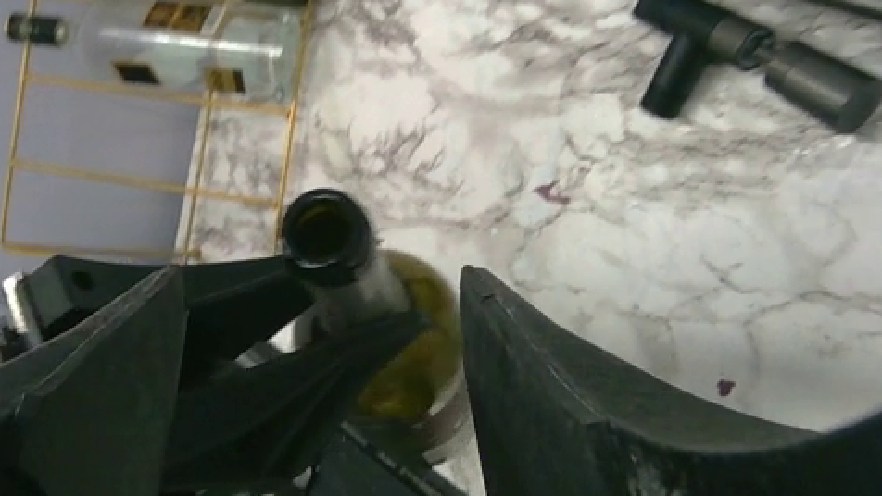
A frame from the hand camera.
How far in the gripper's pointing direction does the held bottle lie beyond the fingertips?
4.3cm from the fingertips.
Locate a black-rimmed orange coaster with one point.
No black-rimmed orange coaster in view, so I can't say.
